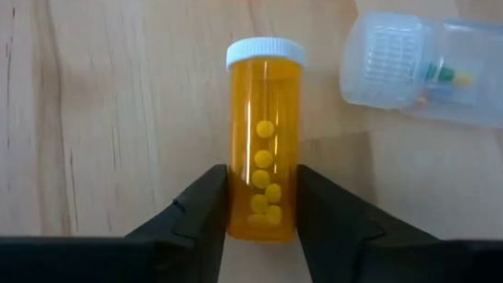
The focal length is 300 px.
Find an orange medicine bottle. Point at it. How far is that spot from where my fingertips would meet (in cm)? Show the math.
Where the fingertips would meet: pixel (265, 179), depth ~ 11.0 cm
Orange medicine bottle: pixel (265, 58), depth ~ 9.5 cm
Ahead = object depth - fingertip depth = 9.5 - 11.0 = -1.5 cm
Right of the fingertips ~ -0.1 cm
Down from the fingertips ~ -4.0 cm
Distance = sqrt(ahead**2 + right**2 + down**2) = sqrt((-1.5)**2 + (-0.1)**2 + (-4.0)**2) = 4.3 cm
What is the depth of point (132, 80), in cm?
11.5
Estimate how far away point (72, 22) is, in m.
0.117
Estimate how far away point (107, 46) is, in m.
0.116
